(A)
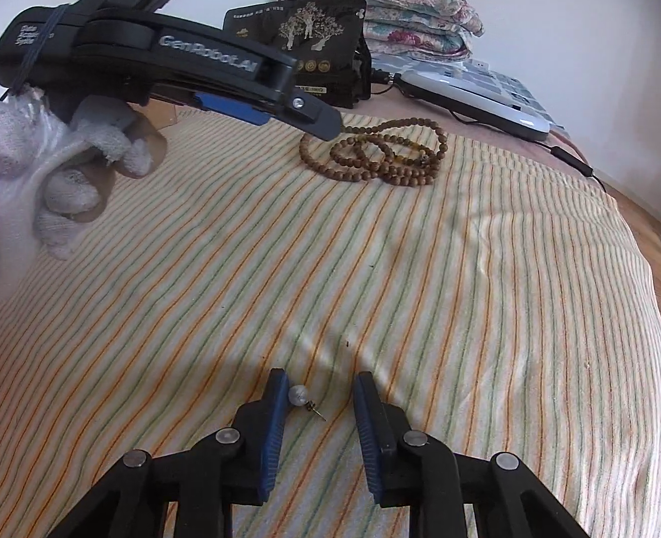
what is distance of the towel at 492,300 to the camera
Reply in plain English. Close to 148 mm.
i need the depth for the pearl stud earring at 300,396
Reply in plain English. That's 112 mm.
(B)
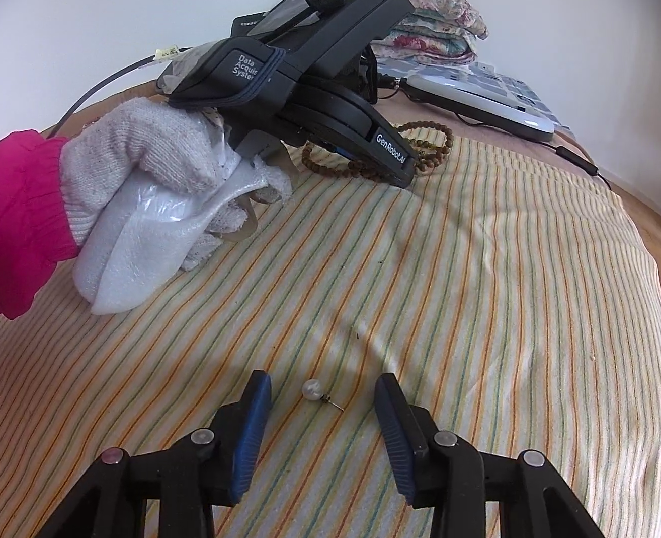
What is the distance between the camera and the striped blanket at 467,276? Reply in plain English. Roughly 160 mm from the viewpoint.
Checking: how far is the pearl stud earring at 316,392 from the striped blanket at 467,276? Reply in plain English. Straight line: 103 mm.
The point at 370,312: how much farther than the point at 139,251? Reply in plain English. It's 29 mm farther away.
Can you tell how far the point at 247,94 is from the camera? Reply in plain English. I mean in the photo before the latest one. Somewhere near 94 mm.
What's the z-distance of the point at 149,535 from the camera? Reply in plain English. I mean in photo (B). It's 68 mm away.
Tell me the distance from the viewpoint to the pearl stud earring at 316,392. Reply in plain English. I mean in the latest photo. 117 mm, roughly.
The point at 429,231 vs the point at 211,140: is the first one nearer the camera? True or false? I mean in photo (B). false
